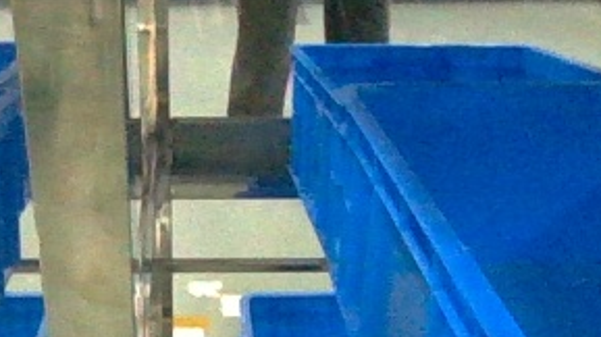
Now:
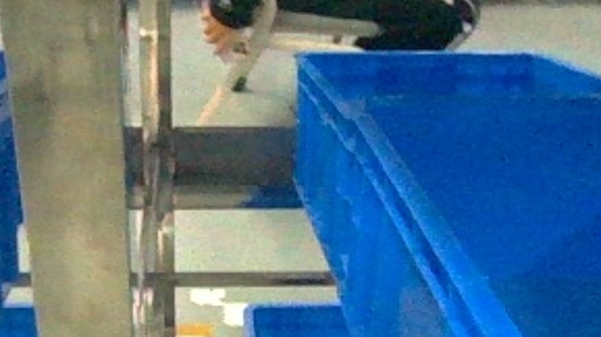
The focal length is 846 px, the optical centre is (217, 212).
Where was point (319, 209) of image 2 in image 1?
[313, 195]
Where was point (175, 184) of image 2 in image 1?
[173, 174]
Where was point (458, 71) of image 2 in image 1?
[451, 62]
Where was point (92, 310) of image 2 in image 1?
[95, 273]
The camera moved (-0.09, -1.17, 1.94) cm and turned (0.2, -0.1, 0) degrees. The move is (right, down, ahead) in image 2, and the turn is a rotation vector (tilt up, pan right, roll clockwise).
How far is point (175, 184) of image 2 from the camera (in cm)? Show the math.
In image 1: (173, 174)
Lens distortion: small
Without the rotation = (173, 174) rotated by (-0.2, 0.1, 0) degrees = (174, 177)
Shift in y = 177 - 184 = -7 px, too small to triangulate
Estimated depth: about 114.4 cm
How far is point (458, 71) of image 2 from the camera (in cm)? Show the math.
In image 1: (451, 62)
Lens distortion: small
Without the rotation = (451, 62) rotated by (-0.2, 0.1, 0) degrees = (452, 65)
Shift in x = 452 - 458 = -6 px, too small to triangulate
Estimated depth: about 109.5 cm
